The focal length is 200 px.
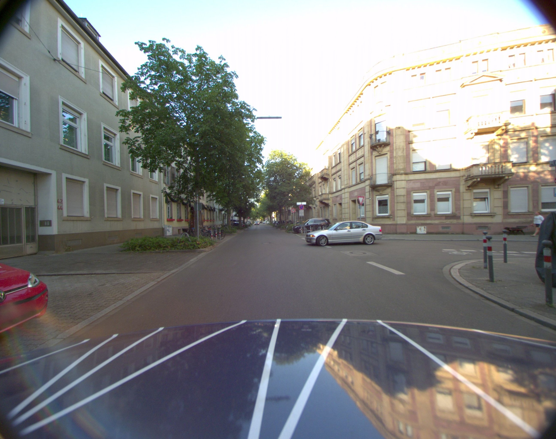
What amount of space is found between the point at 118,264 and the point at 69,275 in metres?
1.61

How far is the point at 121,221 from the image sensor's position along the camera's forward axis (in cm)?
1337

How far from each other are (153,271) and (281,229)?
28482 millimetres

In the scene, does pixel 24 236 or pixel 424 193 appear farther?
pixel 424 193

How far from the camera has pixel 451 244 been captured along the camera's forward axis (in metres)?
11.4

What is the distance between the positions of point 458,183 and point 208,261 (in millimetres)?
19048

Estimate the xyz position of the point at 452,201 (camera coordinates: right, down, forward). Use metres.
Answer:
(13.83, -1.61, 15.57)

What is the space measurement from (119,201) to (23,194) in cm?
480

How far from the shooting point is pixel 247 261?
7953 mm

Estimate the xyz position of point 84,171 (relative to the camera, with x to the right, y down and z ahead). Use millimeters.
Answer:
(-10590, -2733, 10603)

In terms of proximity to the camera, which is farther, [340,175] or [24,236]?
[340,175]

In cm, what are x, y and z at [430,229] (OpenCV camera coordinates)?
(1227, 64, 1582)

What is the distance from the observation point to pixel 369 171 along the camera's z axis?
1808cm

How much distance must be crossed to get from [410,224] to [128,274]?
18746 mm

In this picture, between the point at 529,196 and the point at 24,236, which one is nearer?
the point at 24,236

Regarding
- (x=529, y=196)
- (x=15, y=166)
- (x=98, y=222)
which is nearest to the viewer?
(x=15, y=166)

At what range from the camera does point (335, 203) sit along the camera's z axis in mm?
26822

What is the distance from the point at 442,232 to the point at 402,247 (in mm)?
7892

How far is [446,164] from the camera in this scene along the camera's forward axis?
15.7 metres

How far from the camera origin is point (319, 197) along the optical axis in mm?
29907

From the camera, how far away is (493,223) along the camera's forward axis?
1466cm

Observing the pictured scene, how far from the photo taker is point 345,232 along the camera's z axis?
36.2 feet

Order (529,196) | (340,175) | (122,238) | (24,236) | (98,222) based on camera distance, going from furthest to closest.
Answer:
(340,175), (529,196), (122,238), (98,222), (24,236)
